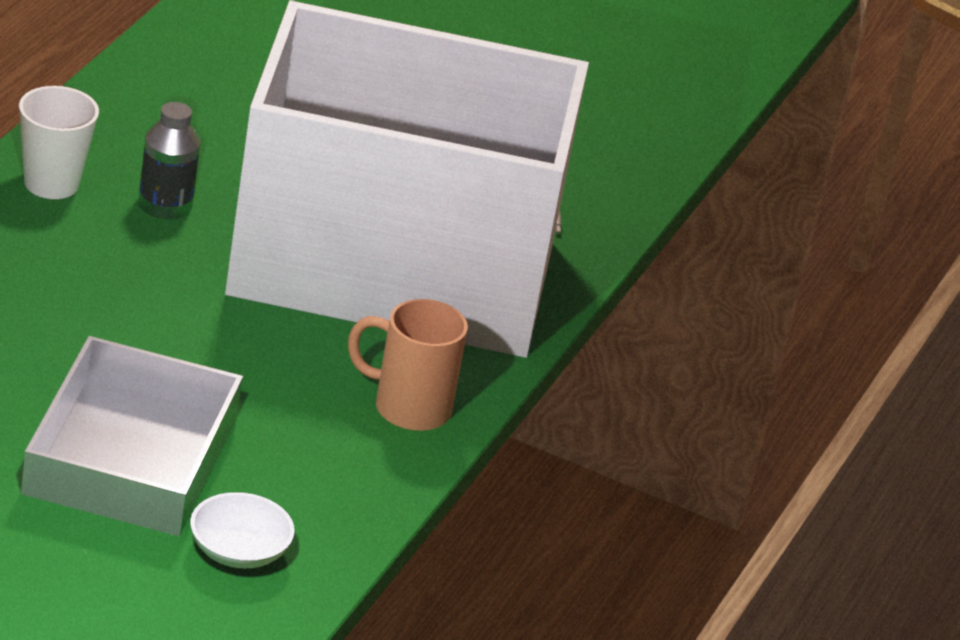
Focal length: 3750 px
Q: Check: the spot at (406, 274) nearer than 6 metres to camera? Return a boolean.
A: True
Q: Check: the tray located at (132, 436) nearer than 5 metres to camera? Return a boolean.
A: True
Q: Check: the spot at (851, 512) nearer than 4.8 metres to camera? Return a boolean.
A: True
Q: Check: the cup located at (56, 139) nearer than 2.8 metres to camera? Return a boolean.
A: False
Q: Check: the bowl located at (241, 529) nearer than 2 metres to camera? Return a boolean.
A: False
